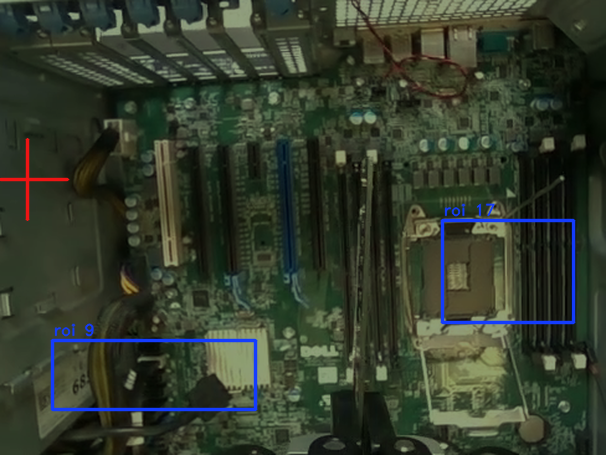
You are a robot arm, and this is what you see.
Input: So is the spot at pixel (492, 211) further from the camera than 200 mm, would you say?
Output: Yes.
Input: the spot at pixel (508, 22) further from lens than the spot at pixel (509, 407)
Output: No.
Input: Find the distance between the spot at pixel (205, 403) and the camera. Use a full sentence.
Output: Judging by eye, the spot at pixel (205, 403) is 306 mm from the camera.
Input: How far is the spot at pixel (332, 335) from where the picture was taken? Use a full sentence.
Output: Measured from the camera, the spot at pixel (332, 335) is 353 mm away.
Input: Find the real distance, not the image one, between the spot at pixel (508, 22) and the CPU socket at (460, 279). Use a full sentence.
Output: The distance from the spot at pixel (508, 22) to the CPU socket at (460, 279) is 171 mm.
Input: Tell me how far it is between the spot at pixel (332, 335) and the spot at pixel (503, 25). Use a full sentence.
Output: The actual distance between the spot at pixel (332, 335) and the spot at pixel (503, 25) is close to 236 mm.
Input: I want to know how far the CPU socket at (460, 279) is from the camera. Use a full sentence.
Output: The CPU socket at (460, 279) sits 342 mm from the camera.
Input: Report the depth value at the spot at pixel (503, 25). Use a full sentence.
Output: The spot at pixel (503, 25) appears at a camera distance of 301 mm.
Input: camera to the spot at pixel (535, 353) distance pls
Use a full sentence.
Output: Looking through the camera, the spot at pixel (535, 353) is about 329 mm away.
